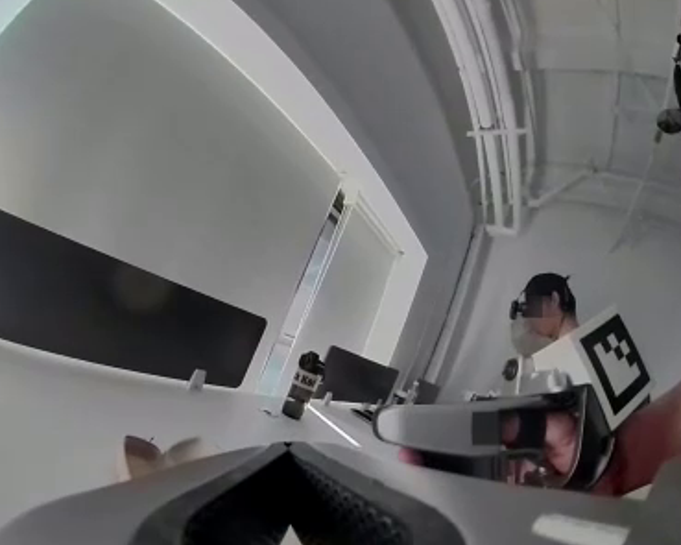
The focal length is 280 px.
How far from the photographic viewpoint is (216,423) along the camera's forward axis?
50.9cm

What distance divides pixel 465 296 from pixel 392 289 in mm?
1279

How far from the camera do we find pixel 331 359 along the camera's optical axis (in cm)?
108.4

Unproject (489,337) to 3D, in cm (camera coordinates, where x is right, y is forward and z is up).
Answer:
(161.9, 283.4, -64.8)

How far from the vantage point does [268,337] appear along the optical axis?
3.554ft

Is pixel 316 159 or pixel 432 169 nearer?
pixel 316 159

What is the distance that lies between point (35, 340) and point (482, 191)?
313.7cm

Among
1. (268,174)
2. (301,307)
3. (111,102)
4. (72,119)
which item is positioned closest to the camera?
(72,119)

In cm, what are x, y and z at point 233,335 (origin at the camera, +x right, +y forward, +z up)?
(-29.3, 71.3, -17.1)

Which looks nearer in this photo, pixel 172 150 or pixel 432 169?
pixel 172 150

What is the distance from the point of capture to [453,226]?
2412 mm

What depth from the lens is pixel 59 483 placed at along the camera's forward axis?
15.6cm

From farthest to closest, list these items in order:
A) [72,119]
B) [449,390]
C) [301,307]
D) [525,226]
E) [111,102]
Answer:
[525,226]
[449,390]
[301,307]
[111,102]
[72,119]

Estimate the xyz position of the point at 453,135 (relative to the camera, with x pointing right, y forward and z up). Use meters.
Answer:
(0.916, 2.154, 1.099)

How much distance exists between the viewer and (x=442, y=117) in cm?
193.8

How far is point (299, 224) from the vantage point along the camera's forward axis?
1.144m

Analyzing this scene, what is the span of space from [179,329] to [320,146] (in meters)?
0.946

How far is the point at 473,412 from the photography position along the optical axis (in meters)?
0.145

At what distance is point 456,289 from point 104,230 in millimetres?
2885

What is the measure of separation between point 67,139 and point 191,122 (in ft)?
1.150

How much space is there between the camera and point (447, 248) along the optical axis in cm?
236.1

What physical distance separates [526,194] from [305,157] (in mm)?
2968

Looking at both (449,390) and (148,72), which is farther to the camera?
(449,390)
